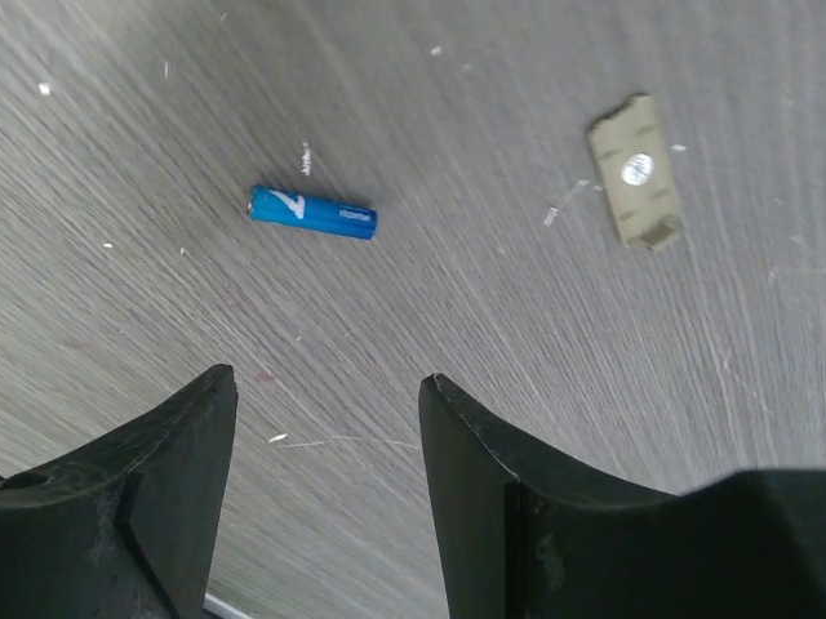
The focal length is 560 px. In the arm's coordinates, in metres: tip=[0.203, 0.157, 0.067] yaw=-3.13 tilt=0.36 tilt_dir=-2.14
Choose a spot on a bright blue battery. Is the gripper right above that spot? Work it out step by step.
Bright blue battery: pixel (279, 206)
Where the gripper would land: (294, 266)
Error right in the picture ≈ -0.005 m
Error up in the picture ≈ 0.026 m
Picture right, in the arm's axes = (cos(yaw), sin(yaw)) = (cos(-3.13), sin(-3.13)) = (-1.000, -0.012)
Picture up, in the arm's axes = (-sin(yaw), cos(yaw)) = (0.012, -1.000)
Move = error right * picture right + error up * picture up = -0.005 * (-1.000, -0.012) + 0.026 * (0.012, -1.000) = (0.005, -0.026) m
New position = tip + move = (0.203, 0.157) + (0.005, -0.026) = (0.208, 0.131) m
Distance to move = sqrt(0.005^2 + (-0.026)^2) = 0.026 m
Lined up (within 0.02 m)? 0.026 >= 0.02, so no
